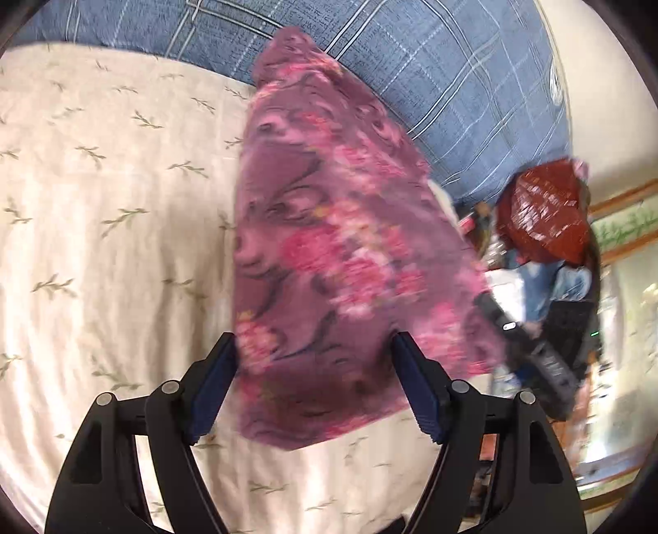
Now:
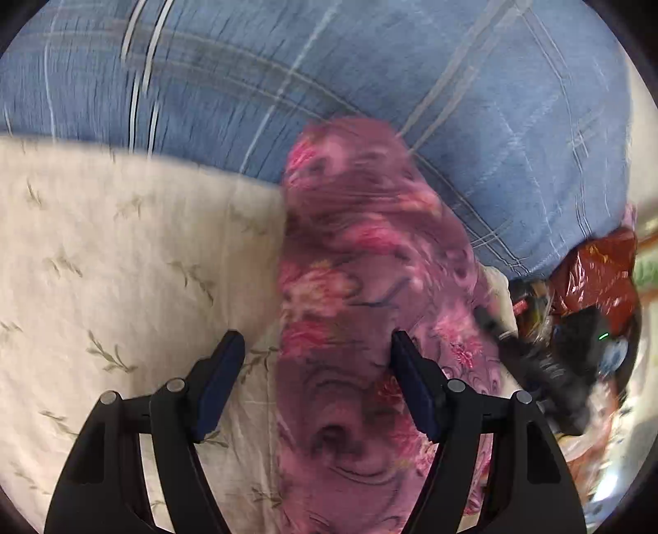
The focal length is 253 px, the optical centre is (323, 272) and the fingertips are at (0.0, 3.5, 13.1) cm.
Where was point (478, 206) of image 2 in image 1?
[391, 102]
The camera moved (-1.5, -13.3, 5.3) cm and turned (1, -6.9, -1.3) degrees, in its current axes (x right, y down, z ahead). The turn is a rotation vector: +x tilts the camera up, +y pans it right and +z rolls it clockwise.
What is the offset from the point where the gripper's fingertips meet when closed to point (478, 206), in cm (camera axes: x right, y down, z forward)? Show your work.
Match in image 1: (391, 102)
Lens distortion: too large to triangulate
Estimated depth: about 16.9 cm
Right of the camera: about 12.3 cm
Down from the camera: about -5.2 cm
From the fingertips = (right, down, depth) - fingertips = (12.3, -5.2, 16.9) - (0.0, 3.5, 13.1) = (12.3, -8.7, 3.8) cm
Between the fingers? no
